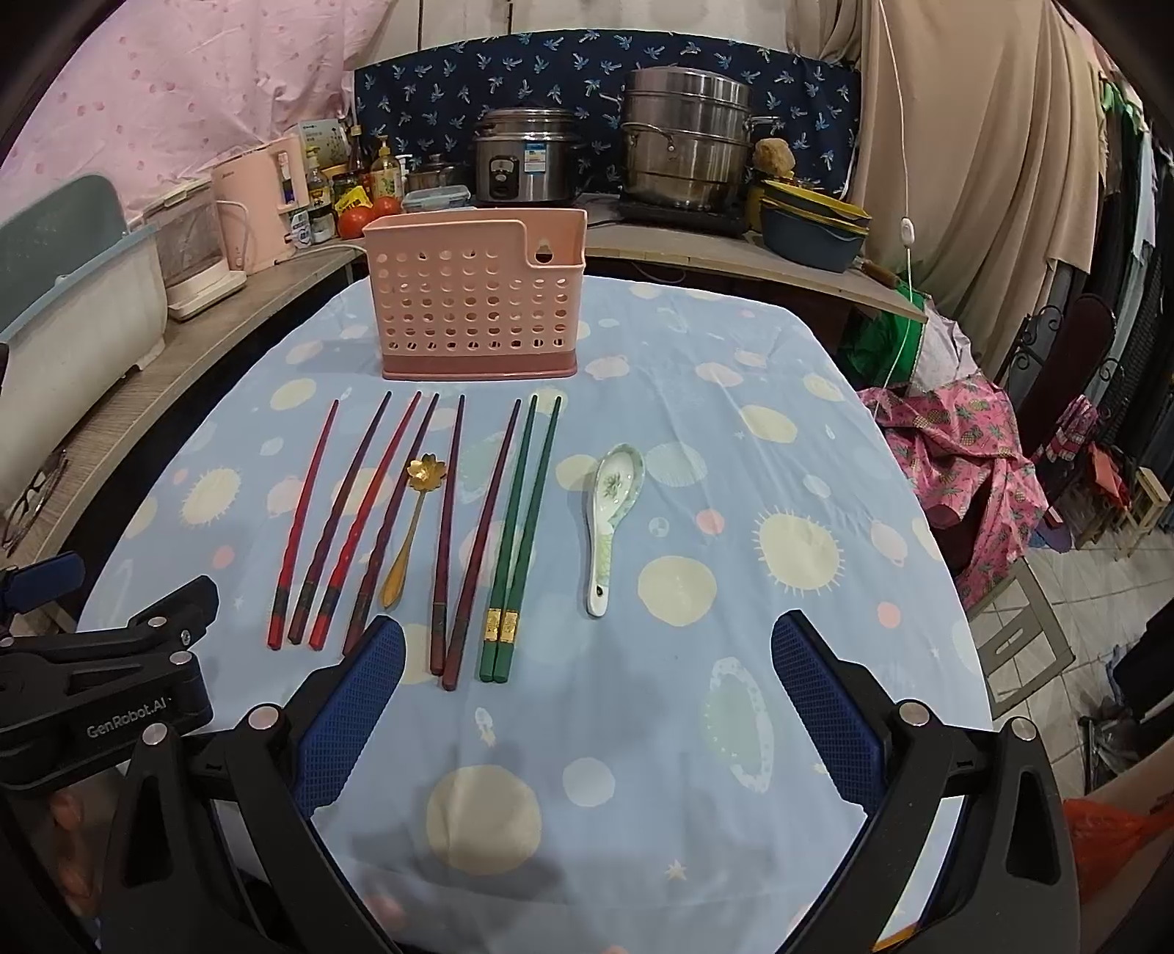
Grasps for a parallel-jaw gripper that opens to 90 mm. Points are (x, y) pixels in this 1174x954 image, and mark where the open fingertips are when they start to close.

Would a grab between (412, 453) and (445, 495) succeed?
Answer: Yes

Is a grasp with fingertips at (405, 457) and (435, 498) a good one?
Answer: Yes

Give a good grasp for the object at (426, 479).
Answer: [[399, 499], [451, 451]]

